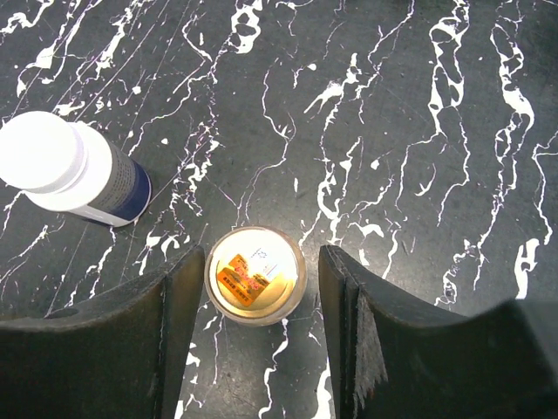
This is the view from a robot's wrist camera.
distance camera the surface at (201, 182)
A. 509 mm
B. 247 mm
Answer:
B.
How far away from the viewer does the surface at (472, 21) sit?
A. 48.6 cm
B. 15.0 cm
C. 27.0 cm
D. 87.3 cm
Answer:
C.
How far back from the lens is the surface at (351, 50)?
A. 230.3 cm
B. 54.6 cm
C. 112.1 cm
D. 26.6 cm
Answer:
D.
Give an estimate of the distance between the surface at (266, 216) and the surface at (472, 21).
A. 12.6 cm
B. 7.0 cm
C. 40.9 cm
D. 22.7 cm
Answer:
D.
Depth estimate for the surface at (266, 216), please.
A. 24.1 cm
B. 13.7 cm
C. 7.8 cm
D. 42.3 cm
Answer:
A.
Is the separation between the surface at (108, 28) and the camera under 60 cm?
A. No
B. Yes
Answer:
B.
